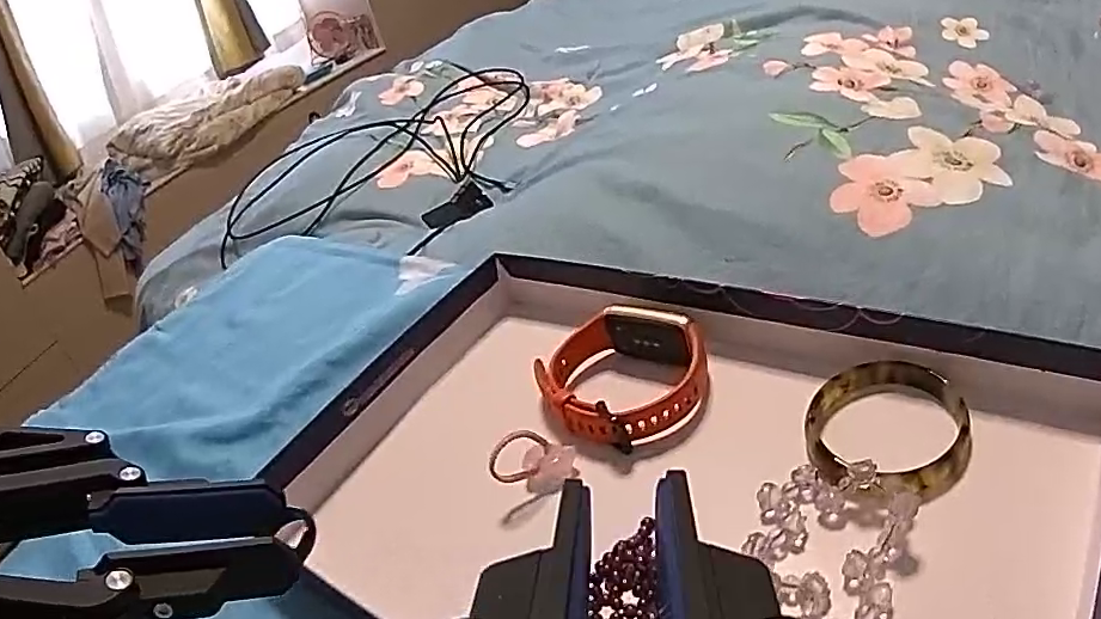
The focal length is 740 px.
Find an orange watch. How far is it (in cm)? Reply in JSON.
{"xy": [623, 331], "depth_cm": 31.7}
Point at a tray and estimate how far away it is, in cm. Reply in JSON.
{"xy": [1015, 580], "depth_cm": 19.5}
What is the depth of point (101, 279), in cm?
171.3
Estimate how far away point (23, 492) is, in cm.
15.7
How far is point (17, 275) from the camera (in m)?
1.506
